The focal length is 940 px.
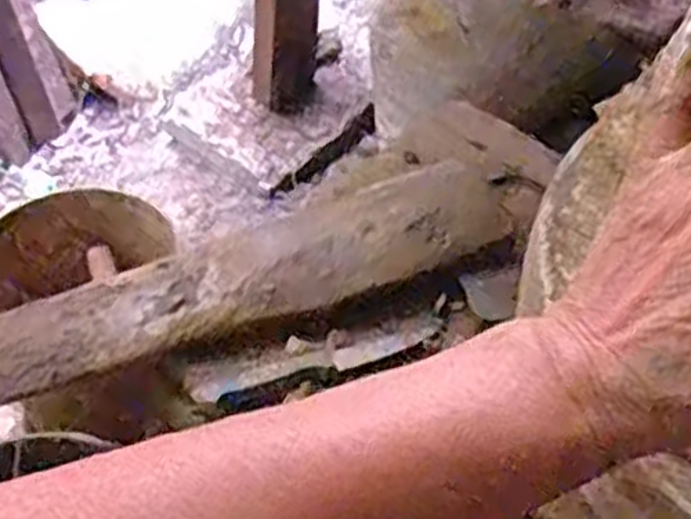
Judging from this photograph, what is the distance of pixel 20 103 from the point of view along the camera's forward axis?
166.7 centimetres

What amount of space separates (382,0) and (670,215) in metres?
1.258

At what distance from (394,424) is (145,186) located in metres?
1.339

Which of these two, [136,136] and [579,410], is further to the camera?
[136,136]

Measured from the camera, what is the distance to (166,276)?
63.2 centimetres

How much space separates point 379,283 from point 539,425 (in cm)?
37.8

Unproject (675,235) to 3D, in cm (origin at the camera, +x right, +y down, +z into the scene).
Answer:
(9.9, -0.7, 29.0)

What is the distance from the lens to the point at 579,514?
58.3 cm

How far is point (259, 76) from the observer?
1.464m

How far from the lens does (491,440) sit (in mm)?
284

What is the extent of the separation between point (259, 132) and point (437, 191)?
856mm

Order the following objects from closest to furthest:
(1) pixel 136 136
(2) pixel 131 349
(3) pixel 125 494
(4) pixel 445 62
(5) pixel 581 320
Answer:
(3) pixel 125 494 → (5) pixel 581 320 → (2) pixel 131 349 → (4) pixel 445 62 → (1) pixel 136 136

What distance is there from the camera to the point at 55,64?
1.825m

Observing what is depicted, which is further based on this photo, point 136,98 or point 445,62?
point 136,98

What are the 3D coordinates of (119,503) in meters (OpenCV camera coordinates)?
(-0.065, 0.070, 0.265)

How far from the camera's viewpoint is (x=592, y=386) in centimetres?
29.0

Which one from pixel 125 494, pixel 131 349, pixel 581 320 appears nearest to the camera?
pixel 125 494

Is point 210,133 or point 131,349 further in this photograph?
point 210,133

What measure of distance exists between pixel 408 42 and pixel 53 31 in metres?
0.736

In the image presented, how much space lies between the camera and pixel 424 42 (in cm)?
142.5

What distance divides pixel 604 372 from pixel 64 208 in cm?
72.3

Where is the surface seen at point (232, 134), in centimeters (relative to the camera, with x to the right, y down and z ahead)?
(-18.3, -20.2, 152.6)

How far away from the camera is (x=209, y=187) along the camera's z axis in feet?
4.928
